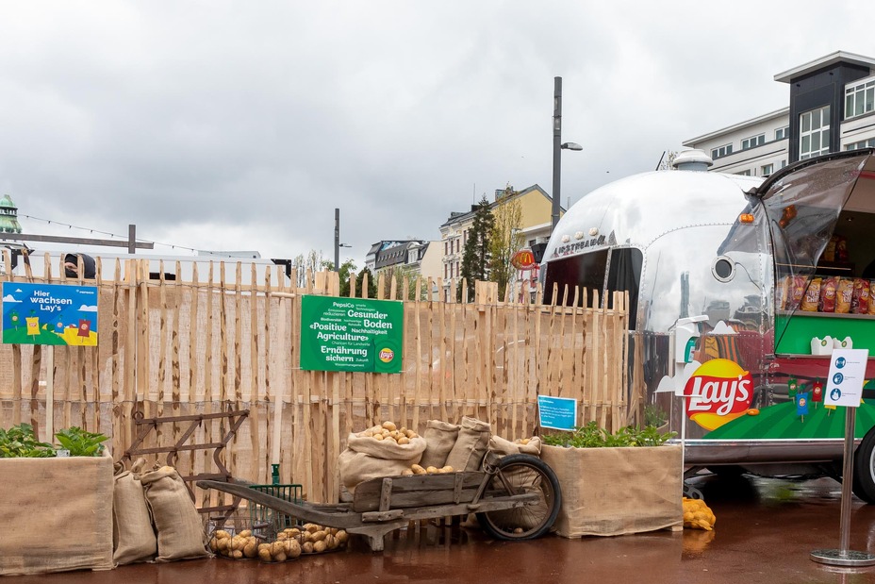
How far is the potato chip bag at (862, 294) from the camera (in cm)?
1032.8
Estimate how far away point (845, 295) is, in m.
10.188
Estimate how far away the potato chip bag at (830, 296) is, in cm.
1007.0
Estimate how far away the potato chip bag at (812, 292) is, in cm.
996.9
